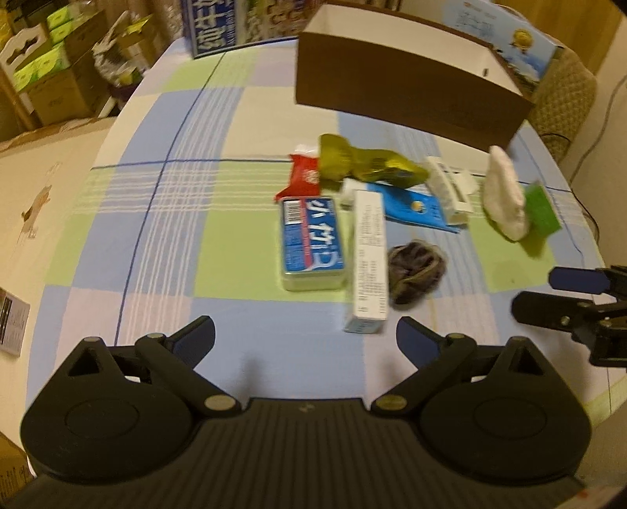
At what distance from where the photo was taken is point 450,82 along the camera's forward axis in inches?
12.15

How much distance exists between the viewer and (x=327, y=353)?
0.237 m

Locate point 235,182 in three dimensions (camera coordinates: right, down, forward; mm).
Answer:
(-80, -75, 317)

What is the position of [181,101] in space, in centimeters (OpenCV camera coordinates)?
(-19.7, -23.2, 38.9)

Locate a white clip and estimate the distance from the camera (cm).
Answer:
(449, 188), 29.1 cm

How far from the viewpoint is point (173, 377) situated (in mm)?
68

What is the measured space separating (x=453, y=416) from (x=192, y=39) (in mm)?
617

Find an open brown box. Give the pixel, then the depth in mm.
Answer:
(407, 84), 328 mm

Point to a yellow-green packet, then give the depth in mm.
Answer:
[364, 165], 273 mm

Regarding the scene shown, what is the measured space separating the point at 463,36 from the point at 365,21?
20.4cm

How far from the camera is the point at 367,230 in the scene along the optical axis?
0.254m

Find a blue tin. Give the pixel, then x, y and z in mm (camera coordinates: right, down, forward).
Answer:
[311,241], at (4, -6, 250)

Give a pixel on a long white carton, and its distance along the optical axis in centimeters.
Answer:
[368,258], 24.0 centimeters

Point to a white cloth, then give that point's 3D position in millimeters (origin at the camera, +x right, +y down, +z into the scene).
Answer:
(503, 199), at (230, -57, 283)

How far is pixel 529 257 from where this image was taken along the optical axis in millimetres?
298

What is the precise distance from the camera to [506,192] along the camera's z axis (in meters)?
0.271

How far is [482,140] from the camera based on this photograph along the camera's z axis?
385 mm

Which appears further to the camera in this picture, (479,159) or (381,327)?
(479,159)

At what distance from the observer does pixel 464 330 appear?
0.825 ft

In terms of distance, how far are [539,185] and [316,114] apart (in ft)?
1.015

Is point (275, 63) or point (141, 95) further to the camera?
point (275, 63)

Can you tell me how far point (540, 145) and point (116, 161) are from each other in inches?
29.64

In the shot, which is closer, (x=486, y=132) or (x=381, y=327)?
(x=381, y=327)
